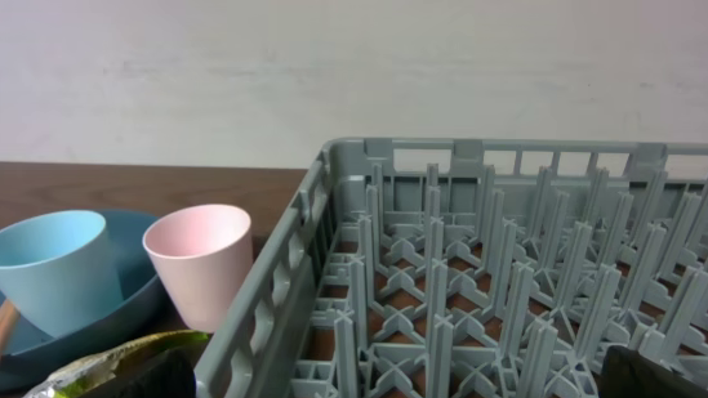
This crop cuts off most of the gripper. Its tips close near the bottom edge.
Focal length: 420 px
| the dark-blue plate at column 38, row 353 lateral position vs fingertips | 22.0 centimeters left. |
| the dark-blue plate z distance from camera | 25.9 centimeters. |
